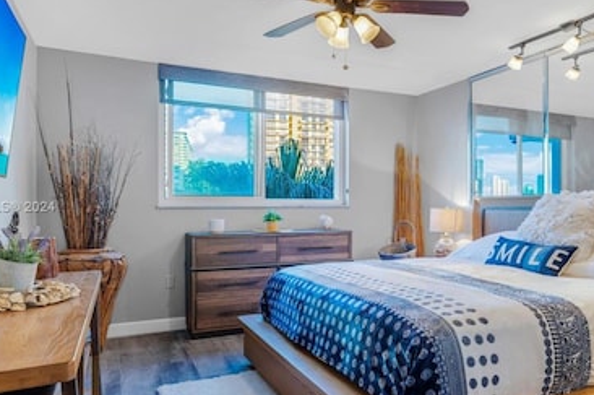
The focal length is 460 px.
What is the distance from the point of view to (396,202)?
5325 millimetres

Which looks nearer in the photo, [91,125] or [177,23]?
[177,23]

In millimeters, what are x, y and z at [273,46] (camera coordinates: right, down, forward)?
(-165, -1229, 3885)

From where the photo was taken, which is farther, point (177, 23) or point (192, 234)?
point (192, 234)

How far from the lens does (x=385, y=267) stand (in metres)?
3.09

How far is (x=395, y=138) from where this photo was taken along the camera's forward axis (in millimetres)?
5376

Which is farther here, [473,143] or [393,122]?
[393,122]

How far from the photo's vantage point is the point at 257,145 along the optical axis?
4888mm

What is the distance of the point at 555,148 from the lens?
3585 millimetres

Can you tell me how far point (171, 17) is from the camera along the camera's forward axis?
3383 millimetres

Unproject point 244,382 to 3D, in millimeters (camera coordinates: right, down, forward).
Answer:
(-313, 1169, 2982)

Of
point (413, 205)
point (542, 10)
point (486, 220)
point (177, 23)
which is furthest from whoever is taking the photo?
point (413, 205)

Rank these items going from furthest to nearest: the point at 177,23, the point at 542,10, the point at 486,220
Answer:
1. the point at 486,220
2. the point at 177,23
3. the point at 542,10

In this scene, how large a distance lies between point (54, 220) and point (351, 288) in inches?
115

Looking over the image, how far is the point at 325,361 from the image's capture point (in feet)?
7.40

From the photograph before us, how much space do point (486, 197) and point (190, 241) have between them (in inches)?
108

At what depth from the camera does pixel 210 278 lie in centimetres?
419

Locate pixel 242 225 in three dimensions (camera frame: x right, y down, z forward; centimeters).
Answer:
(-51, 28, 477)

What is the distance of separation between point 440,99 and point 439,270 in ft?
8.88

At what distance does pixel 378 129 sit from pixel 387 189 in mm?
702

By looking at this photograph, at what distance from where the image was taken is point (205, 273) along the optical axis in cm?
418

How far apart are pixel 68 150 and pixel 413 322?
346 cm

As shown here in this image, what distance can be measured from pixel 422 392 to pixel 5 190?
2636 millimetres
